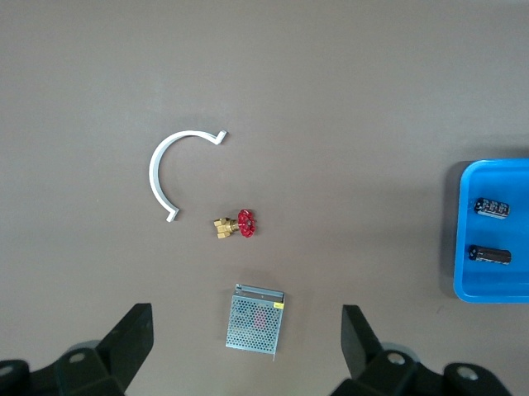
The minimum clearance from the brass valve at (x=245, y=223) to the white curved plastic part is 0.07 meters.
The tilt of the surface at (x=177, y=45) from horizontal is 0 deg.
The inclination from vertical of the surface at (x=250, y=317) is 88 deg.
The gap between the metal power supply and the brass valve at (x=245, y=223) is 0.10 meters.
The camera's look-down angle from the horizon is 81 deg.
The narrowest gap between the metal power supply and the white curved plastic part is 0.18 meters.
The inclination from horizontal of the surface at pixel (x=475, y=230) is 0 deg.
